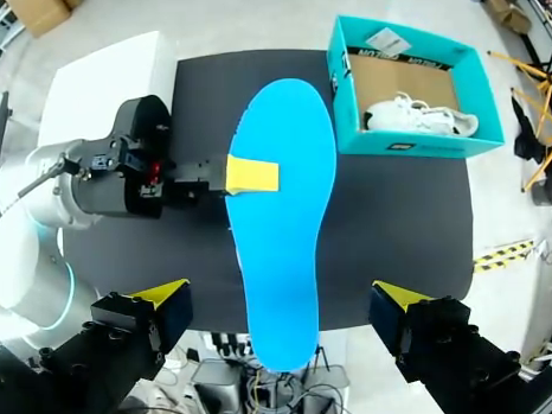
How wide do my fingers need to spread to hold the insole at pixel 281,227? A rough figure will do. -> About 7 cm, judging by the image.
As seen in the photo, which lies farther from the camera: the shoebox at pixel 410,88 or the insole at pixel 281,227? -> The shoebox is further away.
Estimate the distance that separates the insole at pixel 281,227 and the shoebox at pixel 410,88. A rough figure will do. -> Approximately 60 cm.
